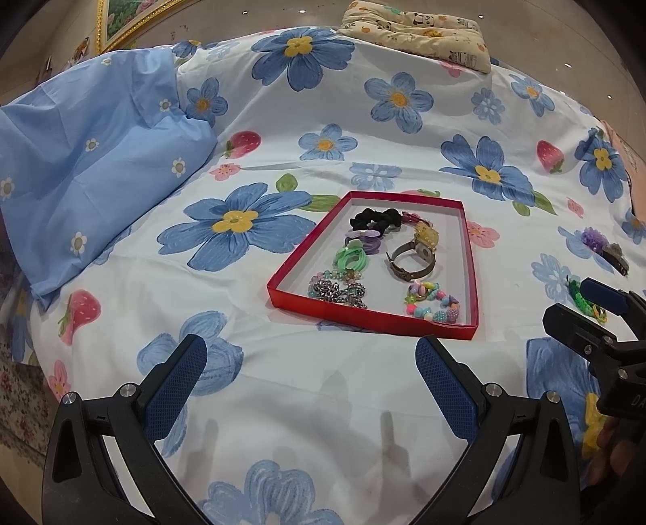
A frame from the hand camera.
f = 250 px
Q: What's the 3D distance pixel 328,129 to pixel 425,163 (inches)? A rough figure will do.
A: around 10 in
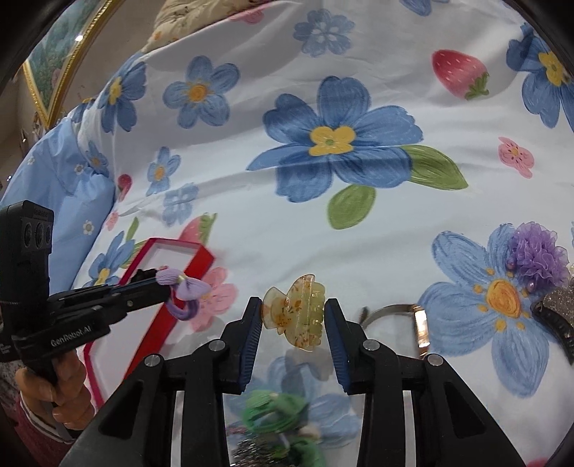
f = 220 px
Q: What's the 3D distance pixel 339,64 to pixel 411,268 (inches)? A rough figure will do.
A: around 14 in
